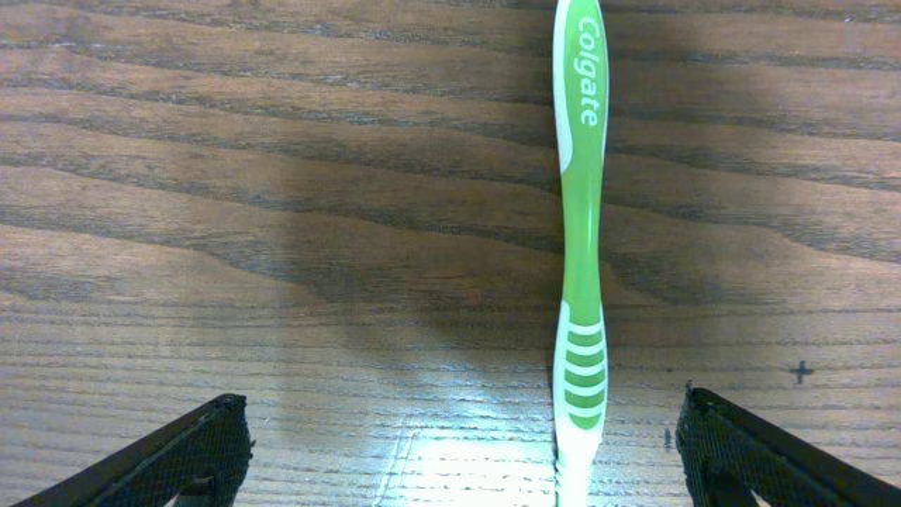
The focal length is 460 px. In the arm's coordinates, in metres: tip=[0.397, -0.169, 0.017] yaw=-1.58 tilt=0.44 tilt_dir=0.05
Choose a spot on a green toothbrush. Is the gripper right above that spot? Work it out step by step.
Green toothbrush: at (580, 40)
Where the gripper would land: (453, 379)
Gap right in the image ≈ 0.029 m
Gap up in the image ≈ 0.084 m
Image right, in the arm's axes = (cos(yaw), sin(yaw)) = (cos(-1.58), sin(-1.58)) = (-0.009, -1.000)
Image up, in the arm's axes = (-sin(yaw), cos(yaw)) = (1.000, -0.009)
Move = gap right × image right + gap up × image up = 0.029 × (-0.009, -1.000) + 0.084 × (1.000, -0.009) = (0.084, -0.030) m
New position = tip + move = (0.397, -0.169) + (0.084, -0.030) = (0.481, -0.199) m
Distance to move = √(0.084² + (-0.030)²) = 0.089 m
Lined up (within 0.02 m)? 0.089 ≥ 0.02, so no
